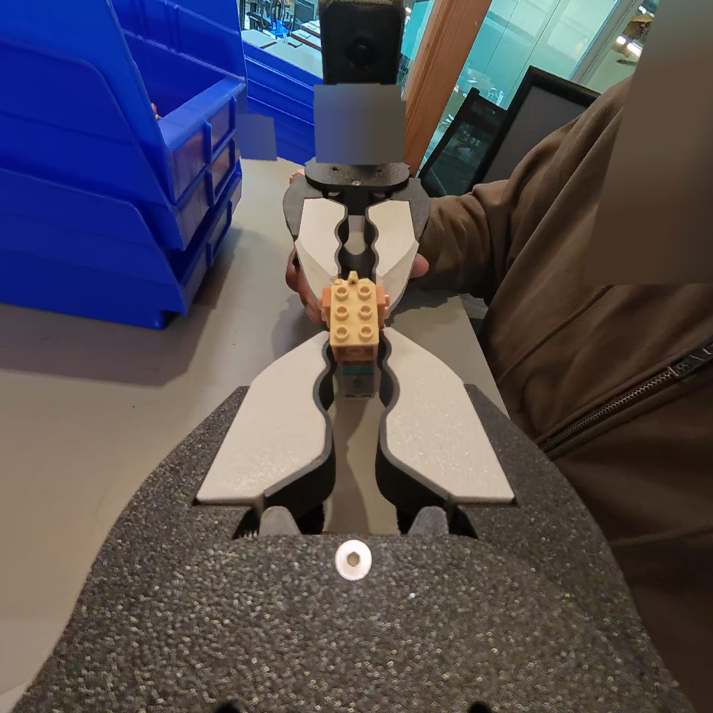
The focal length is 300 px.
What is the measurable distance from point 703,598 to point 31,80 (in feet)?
1.245

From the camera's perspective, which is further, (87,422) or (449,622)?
(87,422)

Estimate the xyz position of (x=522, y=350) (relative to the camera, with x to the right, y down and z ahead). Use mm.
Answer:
(167, -6, 301)

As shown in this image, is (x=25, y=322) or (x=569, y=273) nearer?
(x=25, y=322)

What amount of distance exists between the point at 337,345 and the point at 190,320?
0.616ft

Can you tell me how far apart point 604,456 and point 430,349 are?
6.38 inches

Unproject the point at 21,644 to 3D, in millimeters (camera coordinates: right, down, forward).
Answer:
(-127, 109, 113)

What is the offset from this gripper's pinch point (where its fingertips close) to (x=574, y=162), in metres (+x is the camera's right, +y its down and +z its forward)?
(0.207, -0.175, 0.140)

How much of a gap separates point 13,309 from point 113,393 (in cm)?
9.3

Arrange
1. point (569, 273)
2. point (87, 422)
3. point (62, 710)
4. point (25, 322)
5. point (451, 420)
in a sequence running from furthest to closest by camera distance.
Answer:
point (569, 273)
point (25, 322)
point (87, 422)
point (451, 420)
point (62, 710)

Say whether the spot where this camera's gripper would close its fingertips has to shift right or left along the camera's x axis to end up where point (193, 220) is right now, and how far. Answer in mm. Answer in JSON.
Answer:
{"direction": "left", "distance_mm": 97}

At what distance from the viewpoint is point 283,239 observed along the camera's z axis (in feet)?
1.176

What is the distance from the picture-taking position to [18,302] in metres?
0.193

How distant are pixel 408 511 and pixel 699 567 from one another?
0.202 metres

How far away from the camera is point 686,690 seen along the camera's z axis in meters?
0.153

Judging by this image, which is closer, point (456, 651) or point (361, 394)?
point (456, 651)

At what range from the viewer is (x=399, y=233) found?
17.1 centimetres

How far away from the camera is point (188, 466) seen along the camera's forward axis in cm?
6.9

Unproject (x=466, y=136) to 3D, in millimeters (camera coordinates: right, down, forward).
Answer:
(500, -1005, 1364)

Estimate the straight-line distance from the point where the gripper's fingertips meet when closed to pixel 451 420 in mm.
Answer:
73

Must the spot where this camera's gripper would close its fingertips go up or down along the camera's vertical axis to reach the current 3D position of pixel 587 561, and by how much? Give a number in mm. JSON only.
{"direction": "down", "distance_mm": 46}

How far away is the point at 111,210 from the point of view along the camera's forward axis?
0.144 meters

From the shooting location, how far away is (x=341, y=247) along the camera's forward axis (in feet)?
0.544

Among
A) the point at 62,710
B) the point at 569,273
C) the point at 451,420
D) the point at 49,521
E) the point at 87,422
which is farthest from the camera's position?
the point at 569,273

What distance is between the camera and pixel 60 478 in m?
0.148

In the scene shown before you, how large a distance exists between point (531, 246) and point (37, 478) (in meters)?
0.412

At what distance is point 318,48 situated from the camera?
11.883 ft
